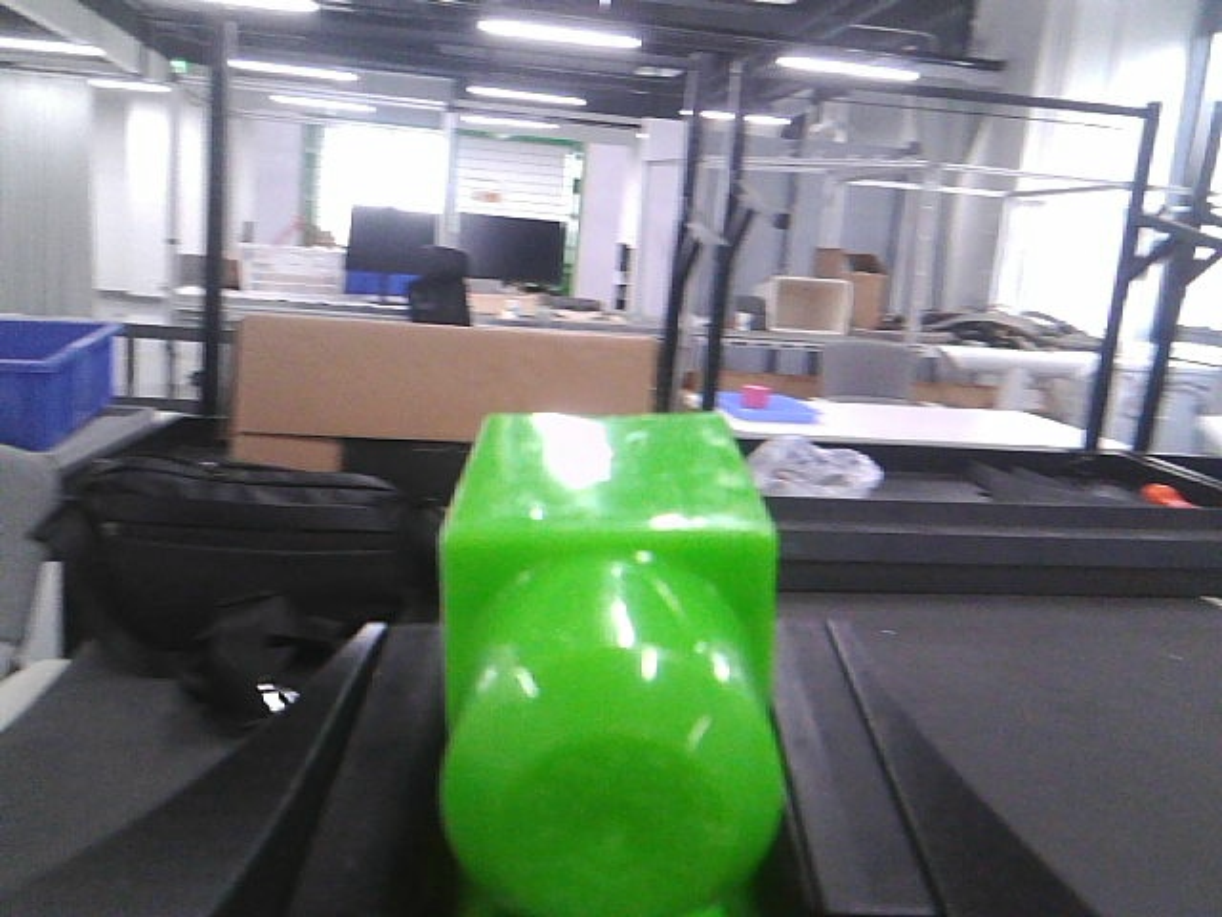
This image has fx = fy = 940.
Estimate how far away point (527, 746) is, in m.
0.08
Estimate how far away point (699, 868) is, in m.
0.08
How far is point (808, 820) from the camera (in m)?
0.08
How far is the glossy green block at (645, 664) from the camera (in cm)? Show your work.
Real size ≈ 3.1 cm
Edges: (445, 664), (772, 664)
Size in the image = 772 - 445 = 327 px
Distance = focal length × real size / size in the image = 940 × 3.1 / 327 = 8.9 cm
